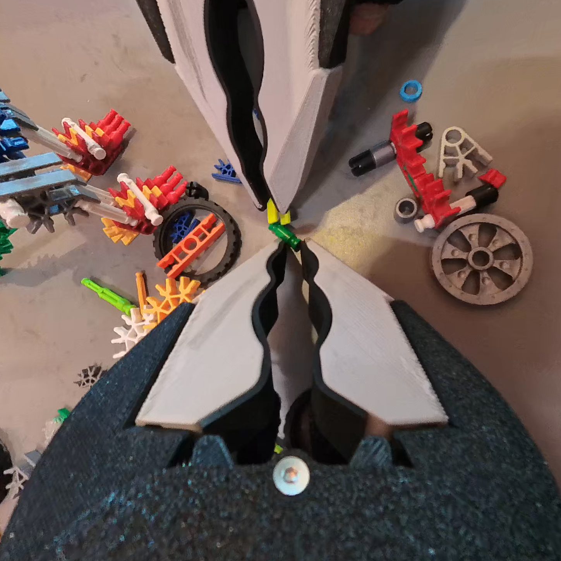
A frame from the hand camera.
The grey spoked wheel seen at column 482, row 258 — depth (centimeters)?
About 12.9 centimeters.

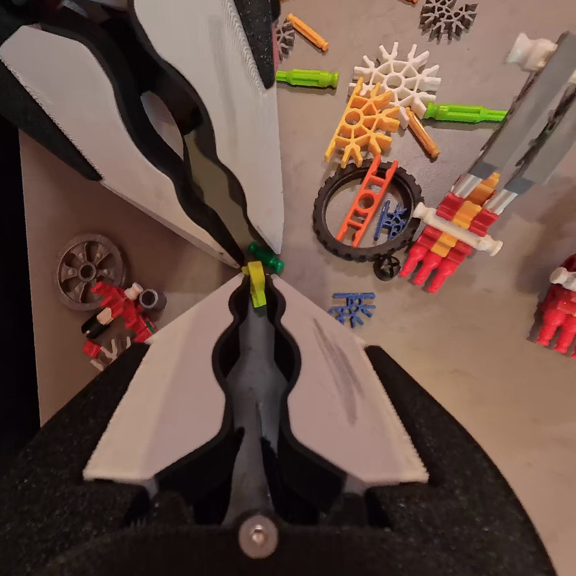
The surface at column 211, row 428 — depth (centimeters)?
About 6.9 centimeters.

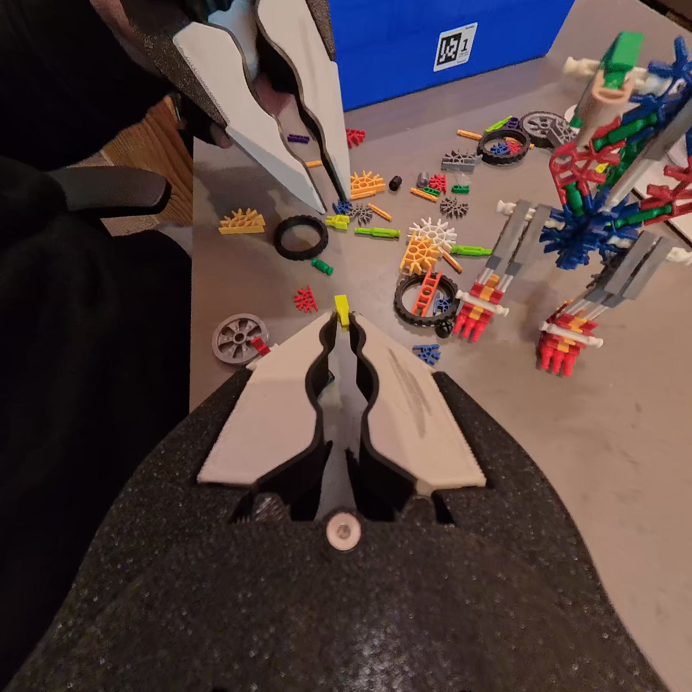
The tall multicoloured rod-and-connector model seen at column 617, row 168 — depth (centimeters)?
About 12.8 centimeters.

